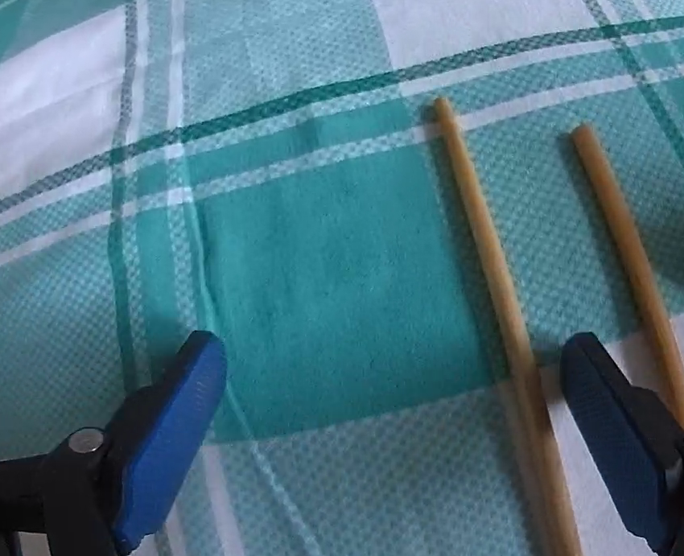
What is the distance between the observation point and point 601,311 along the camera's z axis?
0.12 meters

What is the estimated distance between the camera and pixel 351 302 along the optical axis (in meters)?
0.13

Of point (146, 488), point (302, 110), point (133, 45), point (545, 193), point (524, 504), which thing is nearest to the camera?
point (146, 488)

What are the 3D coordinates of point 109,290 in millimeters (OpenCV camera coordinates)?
(-72, 6, 142)

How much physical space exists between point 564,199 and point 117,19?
0.628 feet

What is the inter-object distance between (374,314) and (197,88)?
0.10m

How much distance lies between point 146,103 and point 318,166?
72 mm

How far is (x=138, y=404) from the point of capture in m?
0.10

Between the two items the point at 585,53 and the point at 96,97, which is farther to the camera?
the point at 96,97

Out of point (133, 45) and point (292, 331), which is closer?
point (292, 331)

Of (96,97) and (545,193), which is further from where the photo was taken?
(96,97)

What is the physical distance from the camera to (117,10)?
0.18m

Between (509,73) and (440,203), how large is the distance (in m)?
0.05

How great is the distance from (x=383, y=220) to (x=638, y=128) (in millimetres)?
84

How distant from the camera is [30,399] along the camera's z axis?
13.7 centimetres

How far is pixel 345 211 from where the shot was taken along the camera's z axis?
13.6cm

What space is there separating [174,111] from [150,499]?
0.411 ft

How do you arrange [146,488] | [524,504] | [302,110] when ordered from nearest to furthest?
[146,488] → [524,504] → [302,110]

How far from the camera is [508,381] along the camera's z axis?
0.12 meters

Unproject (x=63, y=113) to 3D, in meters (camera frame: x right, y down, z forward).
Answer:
(-0.113, -0.061, 0.168)

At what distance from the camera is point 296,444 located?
0.12 metres

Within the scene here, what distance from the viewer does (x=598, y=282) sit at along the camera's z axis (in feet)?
0.39

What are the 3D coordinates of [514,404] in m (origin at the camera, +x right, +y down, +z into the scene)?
(0.041, 0.032, 0.115)
